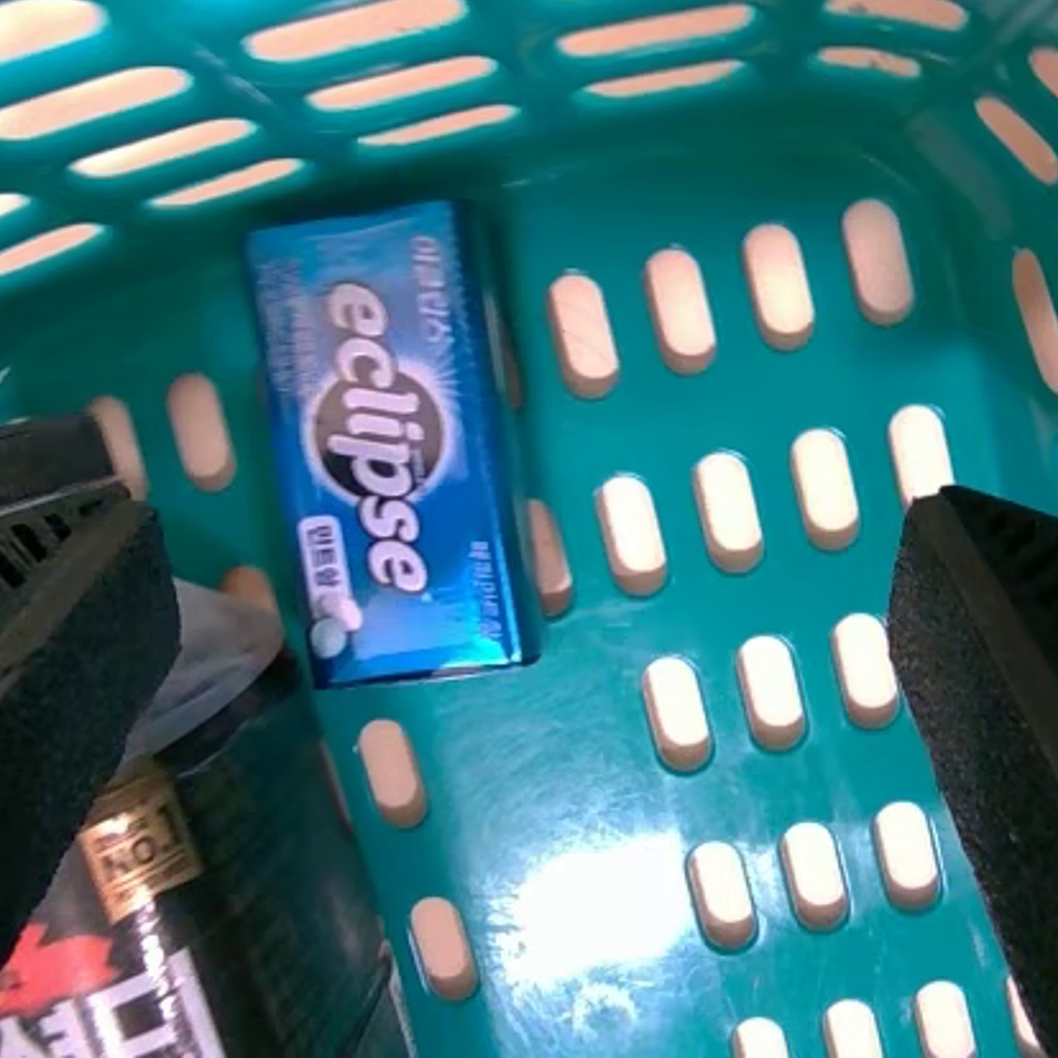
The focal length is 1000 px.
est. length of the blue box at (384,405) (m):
0.075
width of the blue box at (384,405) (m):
0.037
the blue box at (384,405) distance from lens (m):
0.162
